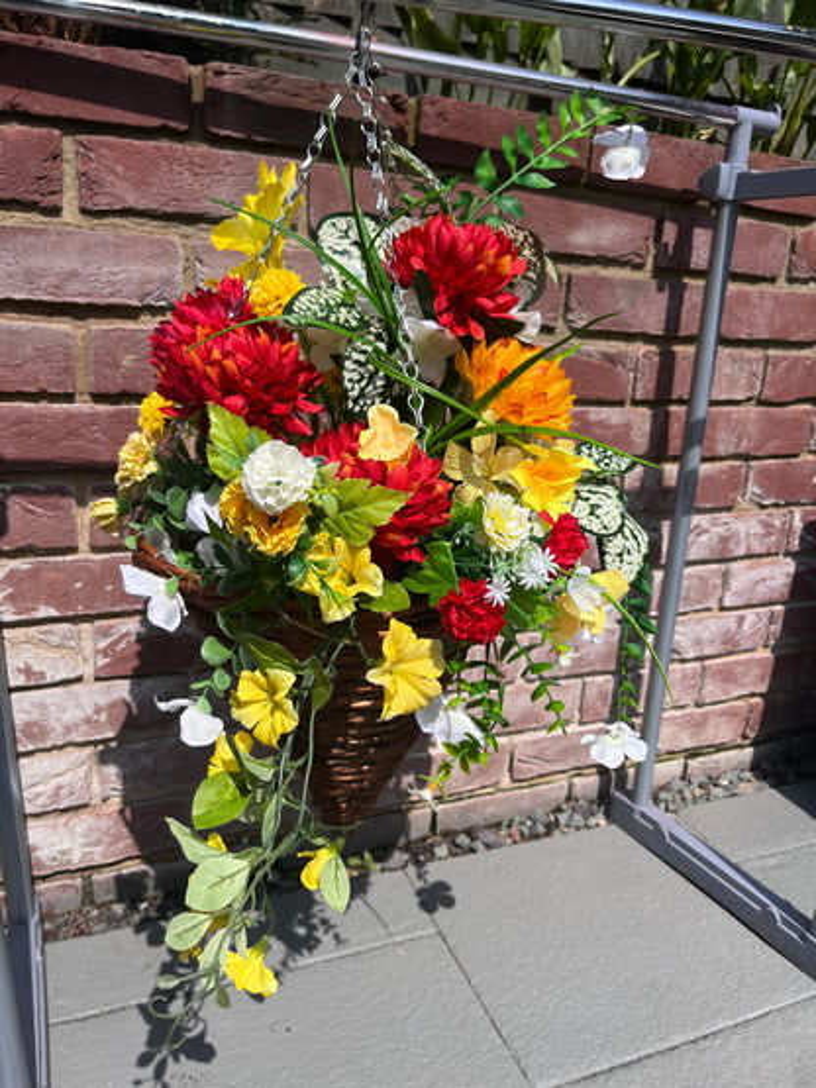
Compared with the red brick at pixel (165,177), is the yellow flower at pixel (254,226) farther from the camera?
Answer:
no
How much distance separates the camera from the hanging basket at pixel (346,710) in inches?
Answer:
33.6 in
The orange flower at pixel (526,389) — depth in inches?
Answer:
32.0 in
In this picture, how far from the camera is the red chrysanthemum flower at pixel (232,361) in inches?
Answer:
30.0 in
Is pixel (169,244) nearer to the point the photo was taken from than pixel (497,853)?
Answer:
yes
